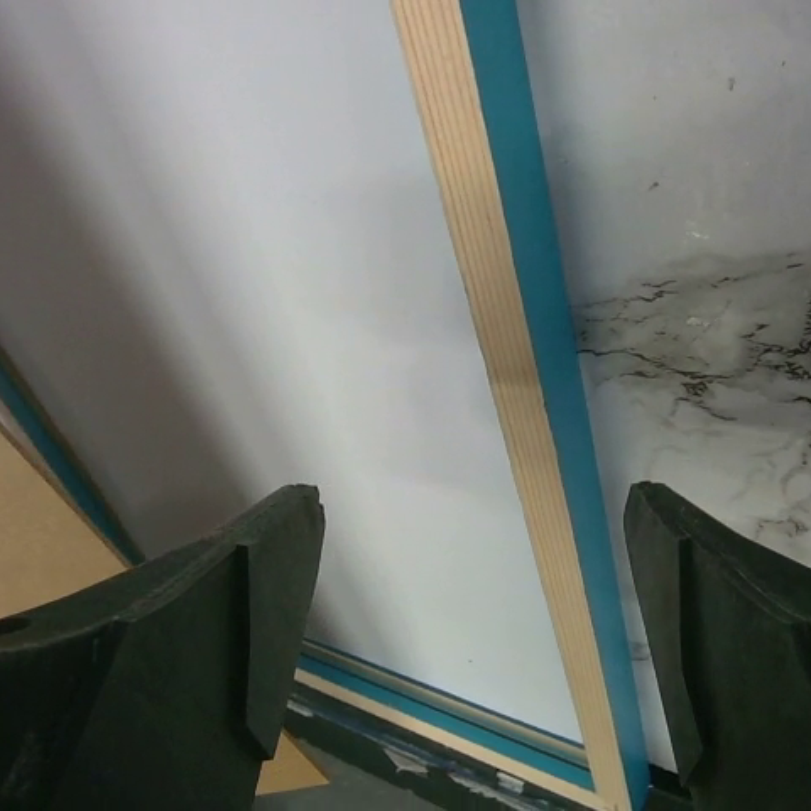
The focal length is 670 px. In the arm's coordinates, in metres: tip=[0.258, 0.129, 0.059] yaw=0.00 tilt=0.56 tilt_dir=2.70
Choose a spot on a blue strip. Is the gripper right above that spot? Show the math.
Blue strip: at (509, 105)
Spot straight below the gripper: (529, 429)
Offset right in the picture ≈ -0.010 m
Offset up in the picture ≈ 0.074 m
Picture right, in the arm's axes = (cos(yaw), sin(yaw)) = (cos(0.00), sin(0.00)) = (1.000, 0.000)
Picture up, in the arm's axes = (-sin(yaw), cos(yaw)) = (0.000, 1.000)
Move = offset right · picture right + offset up · picture up = -0.010 · (1.000, 0.000) + 0.074 · (0.000, 1.000) = (-0.010, 0.074) m
New position = tip + move = (0.258, 0.129) + (-0.010, 0.074) = (0.248, 0.203) m
Distance to move = √((-0.010)² + 0.074²) = 0.075 m
Lined up (within 0.02 m)? 0.075 ≥ 0.02, so no
